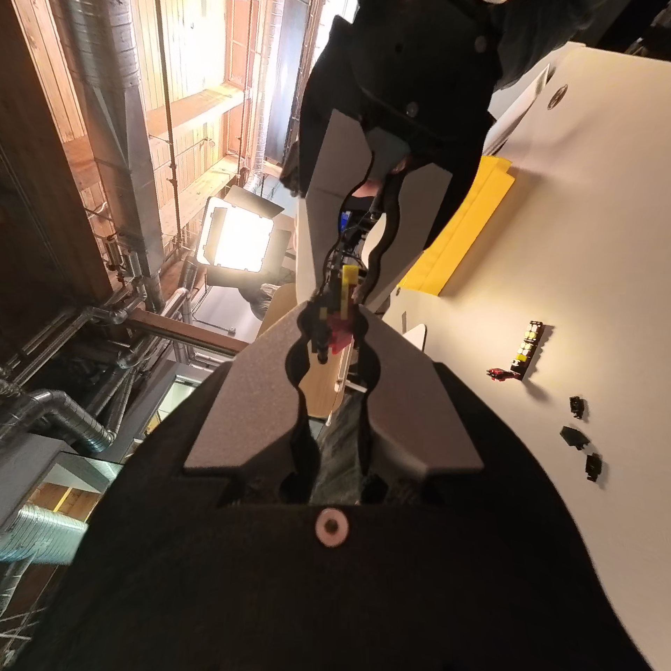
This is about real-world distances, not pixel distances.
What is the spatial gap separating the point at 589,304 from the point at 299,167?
0.35 metres

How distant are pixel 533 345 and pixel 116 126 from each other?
290.1cm

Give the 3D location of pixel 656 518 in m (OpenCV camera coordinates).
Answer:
(0.241, 0.137, 0.211)

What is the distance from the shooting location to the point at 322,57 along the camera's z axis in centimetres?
12.2

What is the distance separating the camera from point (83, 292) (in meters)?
2.72

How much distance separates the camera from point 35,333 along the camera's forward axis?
2.58 m

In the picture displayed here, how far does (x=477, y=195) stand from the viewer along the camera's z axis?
21.12 inches

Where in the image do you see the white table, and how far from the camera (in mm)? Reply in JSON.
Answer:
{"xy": [544, 254], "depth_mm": 401}

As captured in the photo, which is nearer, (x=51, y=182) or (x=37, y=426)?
(x=51, y=182)

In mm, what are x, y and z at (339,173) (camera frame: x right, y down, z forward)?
(2, -78, 136)

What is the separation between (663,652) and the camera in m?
0.19

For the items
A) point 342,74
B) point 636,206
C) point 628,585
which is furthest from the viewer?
point 636,206

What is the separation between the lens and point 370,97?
128mm

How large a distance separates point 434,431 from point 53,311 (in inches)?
153.08

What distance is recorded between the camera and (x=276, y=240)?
1.10 metres

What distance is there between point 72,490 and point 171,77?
226.67 inches

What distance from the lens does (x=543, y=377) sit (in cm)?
33.9

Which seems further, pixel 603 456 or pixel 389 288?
pixel 603 456
